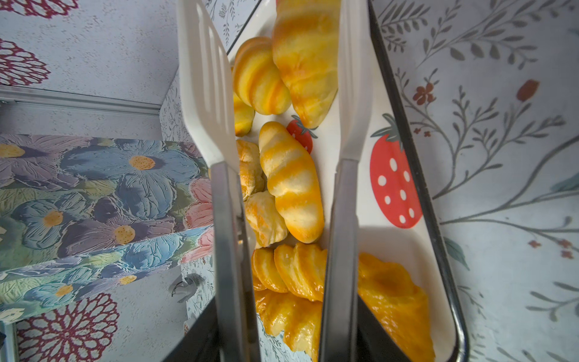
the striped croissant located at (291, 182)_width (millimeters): 53
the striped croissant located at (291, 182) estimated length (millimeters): 127
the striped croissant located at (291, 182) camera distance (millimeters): 195
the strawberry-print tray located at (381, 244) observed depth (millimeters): 168
